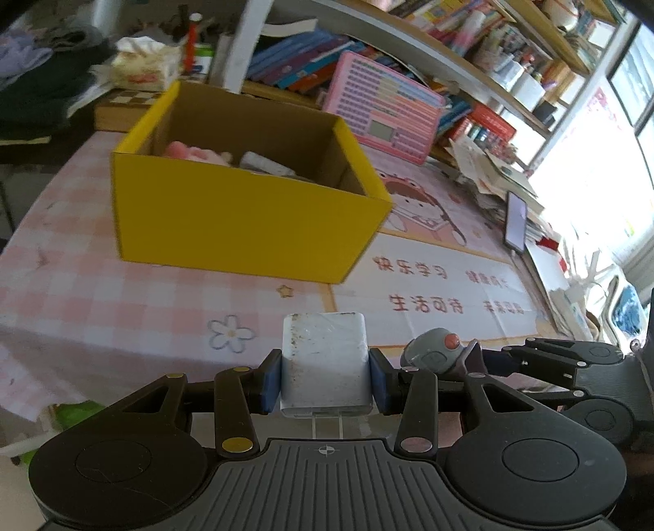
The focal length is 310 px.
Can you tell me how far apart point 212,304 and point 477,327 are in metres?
0.359

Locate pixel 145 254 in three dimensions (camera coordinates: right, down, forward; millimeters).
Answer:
(-171, -26, 249)

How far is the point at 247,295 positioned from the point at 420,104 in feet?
2.299

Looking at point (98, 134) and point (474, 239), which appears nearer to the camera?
point (98, 134)

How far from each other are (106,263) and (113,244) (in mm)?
27

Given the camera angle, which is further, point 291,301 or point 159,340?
point 291,301

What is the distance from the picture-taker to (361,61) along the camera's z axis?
59.1cm

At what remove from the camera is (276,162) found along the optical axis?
0.402m

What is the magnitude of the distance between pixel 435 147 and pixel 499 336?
65.6 cm

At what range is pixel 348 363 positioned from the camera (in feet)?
0.426

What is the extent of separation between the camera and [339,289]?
342 mm

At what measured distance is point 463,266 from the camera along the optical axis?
0.506 meters

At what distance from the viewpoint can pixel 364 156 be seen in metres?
0.318

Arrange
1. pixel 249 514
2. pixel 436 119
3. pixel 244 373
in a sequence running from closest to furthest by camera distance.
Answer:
pixel 249 514
pixel 244 373
pixel 436 119

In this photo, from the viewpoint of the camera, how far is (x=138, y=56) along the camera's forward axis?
0.339m

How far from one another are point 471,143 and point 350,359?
0.946 meters

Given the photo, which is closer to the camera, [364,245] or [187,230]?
[187,230]

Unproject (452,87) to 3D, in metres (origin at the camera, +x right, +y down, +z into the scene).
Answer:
(0.390, -0.612, 0.762)

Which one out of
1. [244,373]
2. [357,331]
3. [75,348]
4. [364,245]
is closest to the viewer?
[244,373]

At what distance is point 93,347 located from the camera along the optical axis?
0.189 m

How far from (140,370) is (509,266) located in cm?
70.1

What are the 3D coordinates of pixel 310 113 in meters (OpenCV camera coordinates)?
(-0.024, -0.232, 0.376)

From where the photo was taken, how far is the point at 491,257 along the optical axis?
1.928 feet
